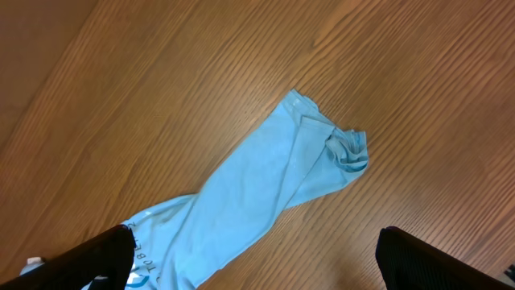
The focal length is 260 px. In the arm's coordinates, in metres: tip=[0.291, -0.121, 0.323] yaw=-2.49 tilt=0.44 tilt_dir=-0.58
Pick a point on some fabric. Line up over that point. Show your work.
Fabric: pixel (299, 159)
Spot straight below the gripper: (287, 163)
Error right in the image ≈ 0.018 m
Error up in the image ≈ 0.006 m
Image right, in the arm's axes = (cos(yaw), sin(yaw)) = (cos(-2.49), sin(-2.49)) = (-0.795, -0.606)
Image up, in the arm's axes = (-sin(yaw), cos(yaw)) = (0.606, -0.795)
Move = error right × image right + error up × image up = 0.018 × (-0.795, -0.606) + 0.006 × (0.606, -0.795) = (-0.011, -0.016) m
Goal = tip + move = (0.291, -0.121) + (-0.011, -0.016) = (0.280, -0.137) m
Distance to move = √((-0.011)² + (-0.016)²) = 0.019 m
Lined up already (within 0.02 m)? 0.019 < 0.02, so yes
